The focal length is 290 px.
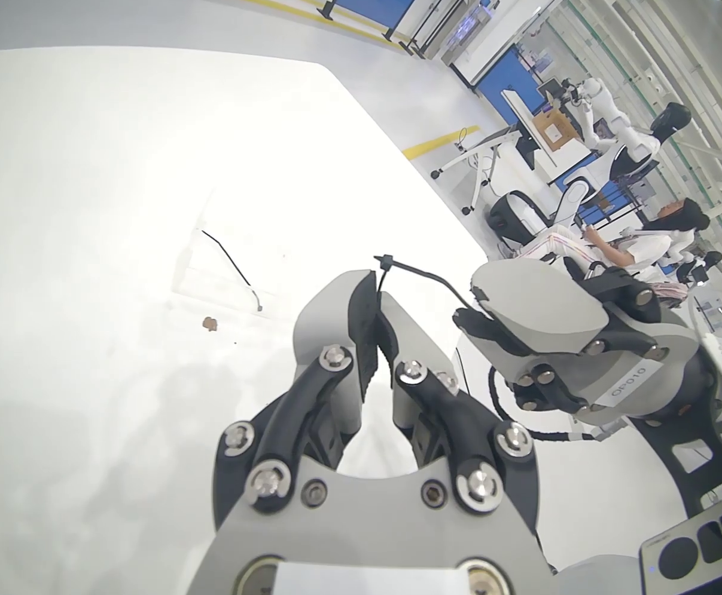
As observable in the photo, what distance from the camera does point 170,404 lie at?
21.4cm

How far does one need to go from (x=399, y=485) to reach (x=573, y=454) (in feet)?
8.080

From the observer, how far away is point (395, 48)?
11.529 ft

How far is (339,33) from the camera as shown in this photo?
2639mm

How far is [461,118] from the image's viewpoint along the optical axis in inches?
146.63

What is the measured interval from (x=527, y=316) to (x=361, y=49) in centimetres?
370.9

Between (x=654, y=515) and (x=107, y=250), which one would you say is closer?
(x=107, y=250)

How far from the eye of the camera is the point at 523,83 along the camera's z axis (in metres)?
4.217

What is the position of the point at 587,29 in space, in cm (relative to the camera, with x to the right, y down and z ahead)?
(343.9, -411.9, 372.1)

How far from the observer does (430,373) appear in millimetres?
85

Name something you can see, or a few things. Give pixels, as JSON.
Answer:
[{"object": "thin black zip tie", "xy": [421, 271]}, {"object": "clear plastic sheet", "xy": [195, 259]}]

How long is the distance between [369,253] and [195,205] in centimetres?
22.7

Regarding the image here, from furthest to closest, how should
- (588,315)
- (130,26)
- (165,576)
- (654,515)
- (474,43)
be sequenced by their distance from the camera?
(474,43), (654,515), (130,26), (165,576), (588,315)

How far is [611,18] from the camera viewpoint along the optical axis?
348.0 cm

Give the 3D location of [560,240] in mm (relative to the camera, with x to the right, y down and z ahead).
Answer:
(1406, -402, 1916)

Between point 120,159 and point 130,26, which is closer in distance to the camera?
point 120,159

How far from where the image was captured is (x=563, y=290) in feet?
0.373

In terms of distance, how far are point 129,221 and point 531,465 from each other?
1.077 feet
